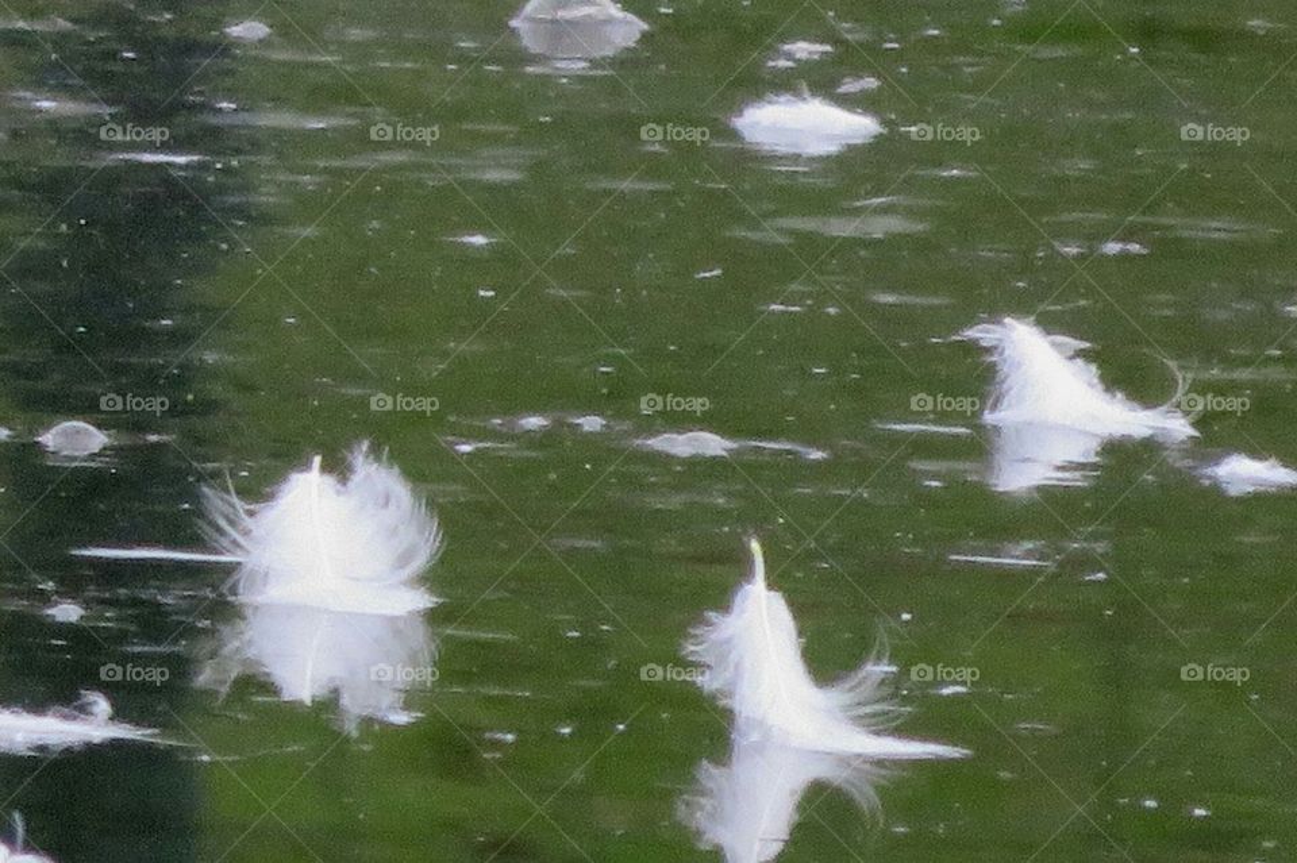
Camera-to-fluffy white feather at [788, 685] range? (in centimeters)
Around 43.5 cm
